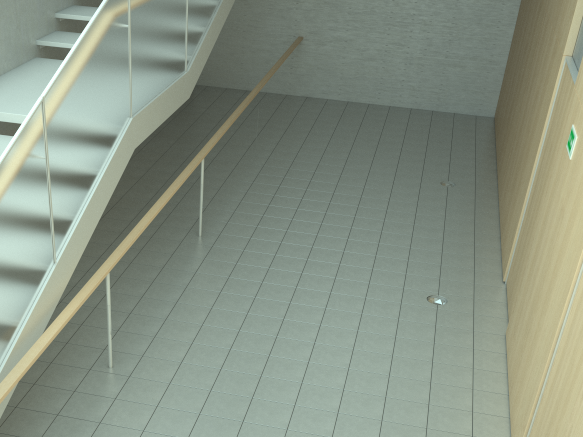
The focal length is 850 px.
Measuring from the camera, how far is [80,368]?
6.41m

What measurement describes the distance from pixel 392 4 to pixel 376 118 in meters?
1.59

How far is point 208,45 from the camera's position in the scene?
28.8ft

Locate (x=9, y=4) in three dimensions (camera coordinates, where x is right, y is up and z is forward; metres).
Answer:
(-2.48, 1.82, 7.94)

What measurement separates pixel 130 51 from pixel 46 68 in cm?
197

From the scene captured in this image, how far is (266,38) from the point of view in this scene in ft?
46.2

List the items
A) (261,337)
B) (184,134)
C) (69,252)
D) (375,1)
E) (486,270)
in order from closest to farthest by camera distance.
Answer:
1. (69,252)
2. (261,337)
3. (486,270)
4. (184,134)
5. (375,1)

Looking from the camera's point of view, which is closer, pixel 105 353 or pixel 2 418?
pixel 2 418

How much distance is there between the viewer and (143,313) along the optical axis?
7316 millimetres

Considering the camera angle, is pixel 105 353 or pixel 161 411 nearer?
pixel 161 411

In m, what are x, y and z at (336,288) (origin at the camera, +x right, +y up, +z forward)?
(0.42, -0.65, 8.08)

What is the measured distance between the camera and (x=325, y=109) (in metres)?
13.7

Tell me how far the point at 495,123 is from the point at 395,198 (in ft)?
12.0

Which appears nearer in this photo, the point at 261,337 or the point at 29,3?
the point at 261,337

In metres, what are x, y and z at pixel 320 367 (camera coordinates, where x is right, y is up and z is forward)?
(0.24, -1.17, 6.74)

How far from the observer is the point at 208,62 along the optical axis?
14.4 meters

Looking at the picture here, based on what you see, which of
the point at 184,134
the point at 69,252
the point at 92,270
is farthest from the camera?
the point at 184,134

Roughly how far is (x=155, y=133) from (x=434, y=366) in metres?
6.36

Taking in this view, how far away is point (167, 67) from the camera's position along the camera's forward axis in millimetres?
7547

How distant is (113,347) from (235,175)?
170 inches

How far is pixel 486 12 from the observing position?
1346 cm

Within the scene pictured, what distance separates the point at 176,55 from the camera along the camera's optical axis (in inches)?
306

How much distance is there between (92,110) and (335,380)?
2.65m
